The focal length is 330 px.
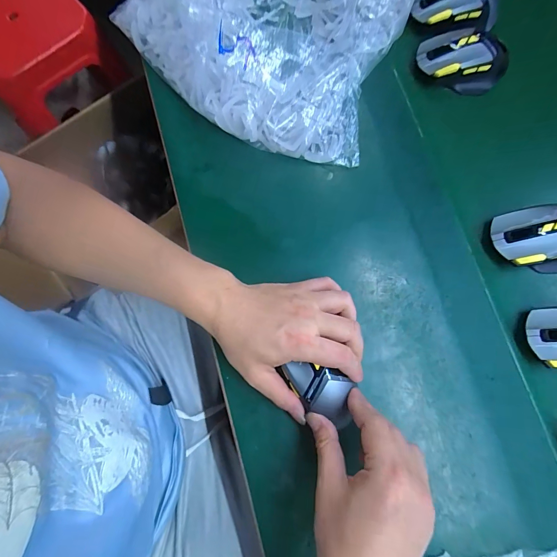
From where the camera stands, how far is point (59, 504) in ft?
0.785

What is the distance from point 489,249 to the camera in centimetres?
38.0

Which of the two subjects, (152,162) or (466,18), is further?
(152,162)

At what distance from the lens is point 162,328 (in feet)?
1.458

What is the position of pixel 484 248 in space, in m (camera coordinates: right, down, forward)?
(0.237, -0.035, 0.379)

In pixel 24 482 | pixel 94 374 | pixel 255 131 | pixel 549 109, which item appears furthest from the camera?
pixel 549 109

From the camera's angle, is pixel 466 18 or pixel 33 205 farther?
pixel 466 18

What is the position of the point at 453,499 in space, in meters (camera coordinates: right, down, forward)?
(0.169, 0.214, 0.320)

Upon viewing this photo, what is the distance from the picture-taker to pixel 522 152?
0.845 m

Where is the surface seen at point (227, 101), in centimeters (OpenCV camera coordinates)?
(-6.0, -20.8, 38.9)

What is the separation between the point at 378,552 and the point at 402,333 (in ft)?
0.632

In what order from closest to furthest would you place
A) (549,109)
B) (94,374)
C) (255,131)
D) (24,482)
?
(24,482) → (94,374) → (255,131) → (549,109)

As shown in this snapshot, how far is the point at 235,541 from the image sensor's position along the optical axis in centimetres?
39.4

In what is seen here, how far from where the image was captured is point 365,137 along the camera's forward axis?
394mm

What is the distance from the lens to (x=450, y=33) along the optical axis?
1.346ft

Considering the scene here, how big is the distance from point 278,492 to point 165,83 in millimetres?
482

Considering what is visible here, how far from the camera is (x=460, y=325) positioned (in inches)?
14.07

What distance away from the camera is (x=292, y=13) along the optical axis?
425mm

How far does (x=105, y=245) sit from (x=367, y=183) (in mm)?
286

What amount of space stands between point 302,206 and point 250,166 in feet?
0.268

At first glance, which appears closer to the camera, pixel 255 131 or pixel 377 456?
pixel 377 456

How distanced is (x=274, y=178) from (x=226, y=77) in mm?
128

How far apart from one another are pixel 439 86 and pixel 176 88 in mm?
326
